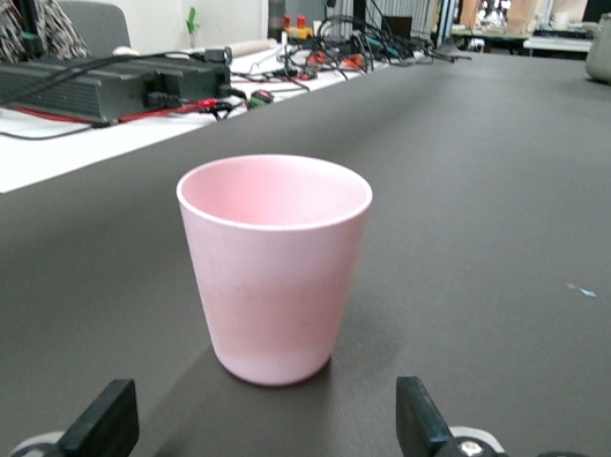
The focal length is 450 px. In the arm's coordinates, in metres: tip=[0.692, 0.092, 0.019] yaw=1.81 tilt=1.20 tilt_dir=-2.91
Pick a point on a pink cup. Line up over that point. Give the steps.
Pink cup: pixel (274, 264)
Where the gripper would land: (269, 433)
Gap right in the image ≈ 0.003 m
Gap up in the image ≈ 0.011 m
Image right, in the arm's axes = (cos(yaw), sin(yaw)) = (cos(1.81), sin(1.81)) = (-0.237, 0.972)
Image up, in the arm's axes = (-sin(yaw), cos(yaw)) = (-0.972, -0.237)
Move = gap right × image right + gap up × image up = 0.003 × (-0.237, 0.972) + 0.011 × (-0.972, -0.237) = (-0.011, 0.000) m
Goal = tip + move = (0.692, 0.092) + (-0.011, 0.000) = (0.681, 0.092) m
Length of the move = √((-0.011)² + 0.000²) = 0.011 m
Already lined up (within 0.02 m)? 0.011 < 0.02, so yes
